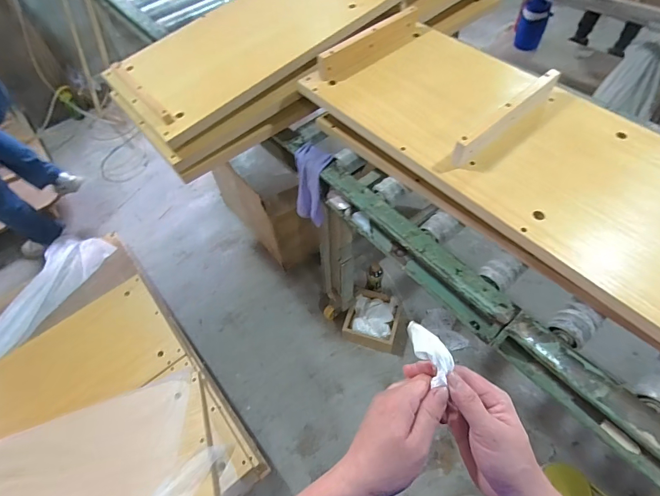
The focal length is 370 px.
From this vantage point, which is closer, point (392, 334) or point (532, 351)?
point (532, 351)

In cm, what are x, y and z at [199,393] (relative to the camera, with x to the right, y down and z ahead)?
(-38.2, 42.6, 109.7)

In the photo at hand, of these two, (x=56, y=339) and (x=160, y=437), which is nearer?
(x=160, y=437)

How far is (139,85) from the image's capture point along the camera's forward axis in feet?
2.91

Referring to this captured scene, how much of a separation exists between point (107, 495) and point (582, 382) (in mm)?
1149

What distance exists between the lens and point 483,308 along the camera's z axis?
26.63 inches

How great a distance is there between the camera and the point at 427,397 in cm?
32.8

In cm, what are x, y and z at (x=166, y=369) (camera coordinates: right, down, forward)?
(-50.4, 37.5, 115.5)

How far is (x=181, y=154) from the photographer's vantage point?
0.86 metres

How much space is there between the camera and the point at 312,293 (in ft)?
4.93

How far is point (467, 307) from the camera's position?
2.491ft

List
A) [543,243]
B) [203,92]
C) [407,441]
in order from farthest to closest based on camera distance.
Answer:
[203,92] → [543,243] → [407,441]

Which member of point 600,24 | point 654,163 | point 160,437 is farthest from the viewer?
point 600,24

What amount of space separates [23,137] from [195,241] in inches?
49.02

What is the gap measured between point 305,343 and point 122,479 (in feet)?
2.20

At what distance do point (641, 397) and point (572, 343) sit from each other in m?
0.12

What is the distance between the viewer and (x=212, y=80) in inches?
35.20

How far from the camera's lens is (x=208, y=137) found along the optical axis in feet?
2.91

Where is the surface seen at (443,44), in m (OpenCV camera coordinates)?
(0.280, -0.501, 0.921)

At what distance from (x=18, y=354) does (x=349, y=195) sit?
1233 mm

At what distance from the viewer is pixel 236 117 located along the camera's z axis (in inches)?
35.68

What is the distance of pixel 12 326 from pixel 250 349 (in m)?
0.88

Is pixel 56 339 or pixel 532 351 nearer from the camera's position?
pixel 532 351
